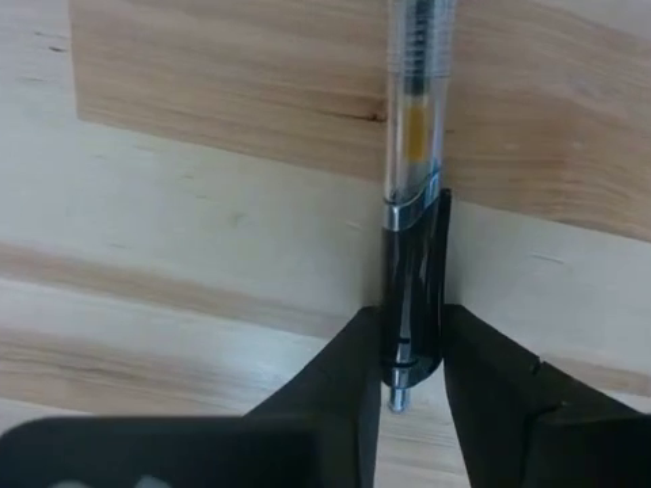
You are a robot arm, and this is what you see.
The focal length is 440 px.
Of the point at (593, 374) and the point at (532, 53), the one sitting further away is the point at (593, 374).
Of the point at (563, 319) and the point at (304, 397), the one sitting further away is the point at (563, 319).
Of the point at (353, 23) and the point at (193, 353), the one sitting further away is the point at (193, 353).
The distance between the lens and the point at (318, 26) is 0.069 m.
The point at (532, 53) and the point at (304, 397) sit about 0.064 m from each other.
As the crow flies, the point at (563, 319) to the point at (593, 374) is 0.019 m.
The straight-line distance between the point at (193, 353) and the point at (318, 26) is 0.072 m.
